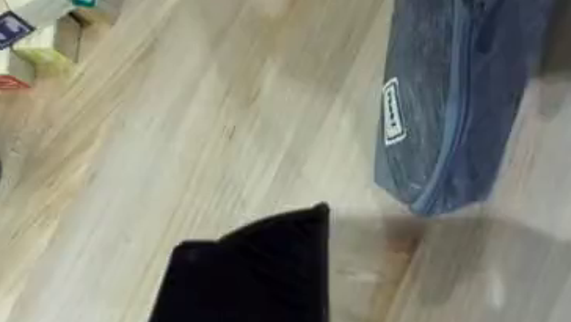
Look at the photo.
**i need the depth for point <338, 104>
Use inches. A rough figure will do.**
15 in

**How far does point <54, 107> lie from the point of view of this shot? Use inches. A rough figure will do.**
17 in

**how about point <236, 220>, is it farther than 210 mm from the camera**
Yes

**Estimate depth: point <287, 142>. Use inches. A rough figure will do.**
15 in

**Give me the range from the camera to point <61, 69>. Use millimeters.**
429 mm

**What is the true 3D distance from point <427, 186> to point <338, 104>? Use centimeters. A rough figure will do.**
10 cm

